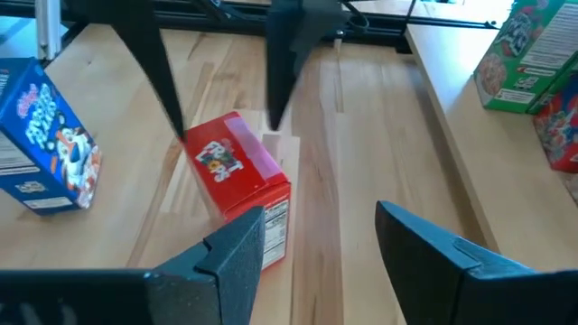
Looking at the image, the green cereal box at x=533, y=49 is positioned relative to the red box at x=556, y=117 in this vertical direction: up.
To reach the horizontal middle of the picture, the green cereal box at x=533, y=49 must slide left.
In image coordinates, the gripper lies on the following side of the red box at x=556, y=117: left.
